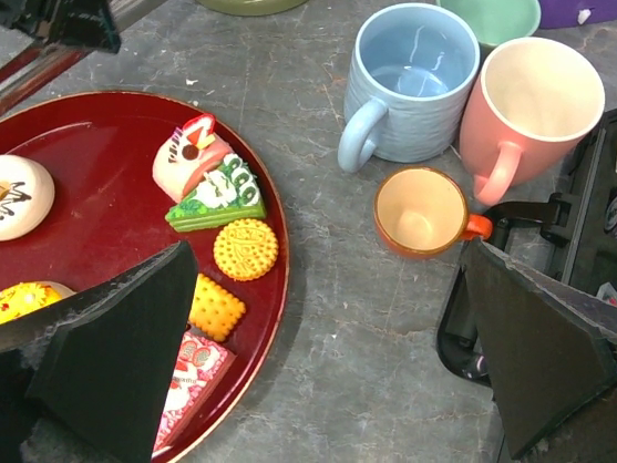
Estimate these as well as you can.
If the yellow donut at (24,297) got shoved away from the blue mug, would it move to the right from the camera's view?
no
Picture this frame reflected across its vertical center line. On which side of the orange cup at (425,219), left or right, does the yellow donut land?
right
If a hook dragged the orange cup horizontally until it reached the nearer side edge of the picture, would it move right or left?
right
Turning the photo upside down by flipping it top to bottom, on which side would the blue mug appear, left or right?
right
